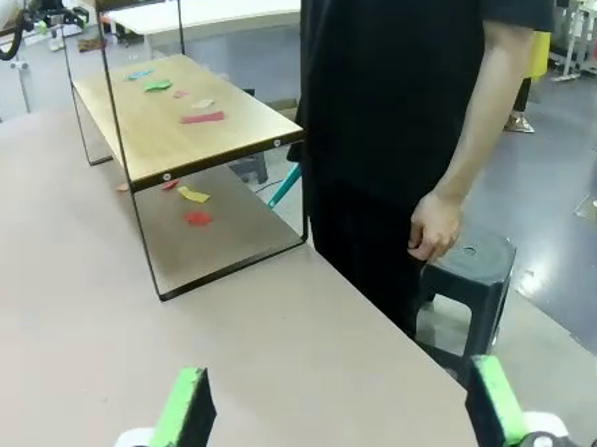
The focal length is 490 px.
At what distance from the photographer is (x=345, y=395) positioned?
446mm

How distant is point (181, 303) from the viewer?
549mm

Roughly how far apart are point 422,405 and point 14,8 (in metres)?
1.174

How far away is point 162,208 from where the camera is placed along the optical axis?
71.1 cm

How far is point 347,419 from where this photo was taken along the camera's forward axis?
1.387 ft

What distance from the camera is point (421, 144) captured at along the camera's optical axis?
0.700 m

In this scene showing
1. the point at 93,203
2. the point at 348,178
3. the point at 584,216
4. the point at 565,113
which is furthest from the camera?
the point at 565,113

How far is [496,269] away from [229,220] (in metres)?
0.862

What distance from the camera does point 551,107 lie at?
3.388 m

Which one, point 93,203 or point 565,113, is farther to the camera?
point 565,113

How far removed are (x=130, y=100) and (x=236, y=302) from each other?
32.5cm

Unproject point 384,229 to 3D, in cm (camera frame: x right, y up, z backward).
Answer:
(15.3, -1.1, -85.2)

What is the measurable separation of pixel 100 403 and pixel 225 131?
0.327m

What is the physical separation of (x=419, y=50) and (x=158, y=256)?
1.452 feet

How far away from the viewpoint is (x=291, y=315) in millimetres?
534

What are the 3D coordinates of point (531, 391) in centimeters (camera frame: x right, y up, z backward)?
(74.3, -53.6, -136.5)

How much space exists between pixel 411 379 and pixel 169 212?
1.398ft

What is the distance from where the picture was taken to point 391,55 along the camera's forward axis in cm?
63.6

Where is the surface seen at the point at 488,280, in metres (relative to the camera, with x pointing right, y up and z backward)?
(0.502, -0.151, -1.212)

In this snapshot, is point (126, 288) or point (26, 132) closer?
point (126, 288)

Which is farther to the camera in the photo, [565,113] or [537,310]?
[565,113]

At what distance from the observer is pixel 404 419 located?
1.376 ft

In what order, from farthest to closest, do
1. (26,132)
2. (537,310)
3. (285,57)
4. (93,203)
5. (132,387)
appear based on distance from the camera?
(285,57), (537,310), (26,132), (93,203), (132,387)
